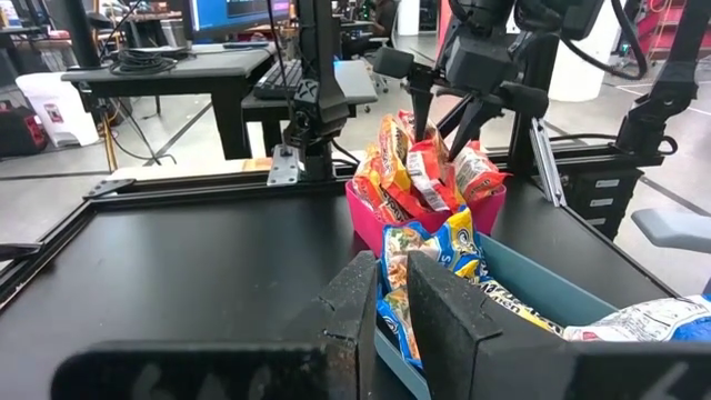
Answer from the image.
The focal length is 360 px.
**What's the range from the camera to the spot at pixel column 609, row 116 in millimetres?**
3350 mm

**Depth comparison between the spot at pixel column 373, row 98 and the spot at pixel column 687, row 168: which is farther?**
the spot at pixel column 687, row 168

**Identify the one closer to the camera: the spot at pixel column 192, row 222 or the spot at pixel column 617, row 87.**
the spot at pixel column 192, row 222

